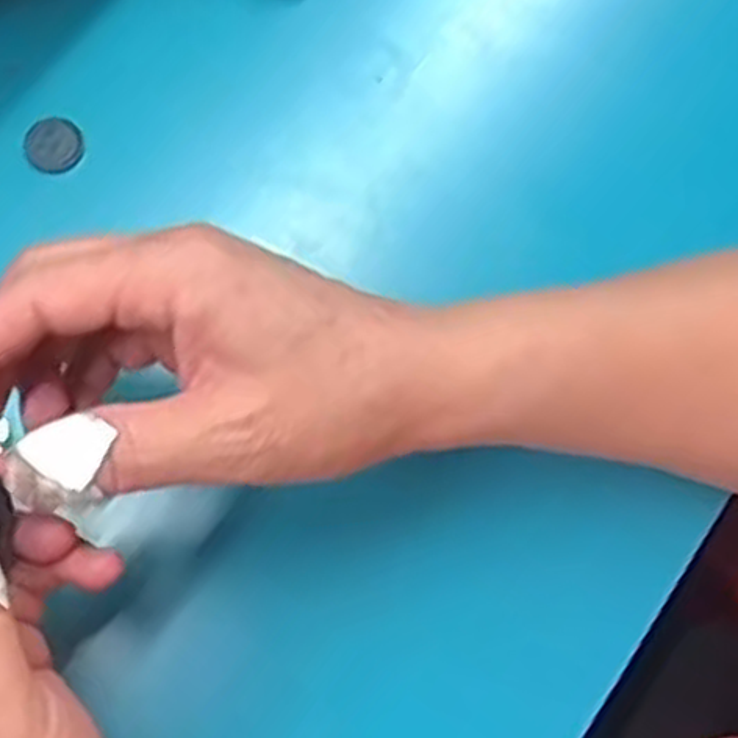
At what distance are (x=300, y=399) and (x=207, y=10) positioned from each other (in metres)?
0.211

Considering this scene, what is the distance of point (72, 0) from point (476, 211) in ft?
0.580

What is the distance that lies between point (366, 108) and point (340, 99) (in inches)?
0.43

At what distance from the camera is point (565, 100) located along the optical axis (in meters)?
0.434

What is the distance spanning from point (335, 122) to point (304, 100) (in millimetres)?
16

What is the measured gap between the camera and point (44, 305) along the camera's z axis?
0.900ft

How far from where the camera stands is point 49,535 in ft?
0.936

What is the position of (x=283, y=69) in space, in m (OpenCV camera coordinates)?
(-0.033, -0.115, 0.418)

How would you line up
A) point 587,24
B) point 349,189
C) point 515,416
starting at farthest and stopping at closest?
point 587,24, point 349,189, point 515,416

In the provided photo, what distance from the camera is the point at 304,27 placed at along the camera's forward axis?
1.389 ft

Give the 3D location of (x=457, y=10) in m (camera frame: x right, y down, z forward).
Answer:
(0.033, -0.140, 0.432)

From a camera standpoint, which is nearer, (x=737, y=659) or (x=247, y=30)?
(x=247, y=30)

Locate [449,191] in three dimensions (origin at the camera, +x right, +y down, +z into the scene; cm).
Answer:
(2.8, -6.5, 40.8)

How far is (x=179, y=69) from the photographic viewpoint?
410mm

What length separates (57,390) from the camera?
1.002 feet

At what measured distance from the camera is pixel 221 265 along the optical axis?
0.276m

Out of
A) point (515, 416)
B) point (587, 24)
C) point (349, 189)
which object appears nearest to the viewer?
point (515, 416)

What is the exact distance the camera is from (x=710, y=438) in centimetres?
33.5

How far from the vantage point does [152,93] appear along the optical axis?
406mm

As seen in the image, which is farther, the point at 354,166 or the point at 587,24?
the point at 587,24

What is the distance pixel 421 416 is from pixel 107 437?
81mm

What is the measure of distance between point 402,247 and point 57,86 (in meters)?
0.143
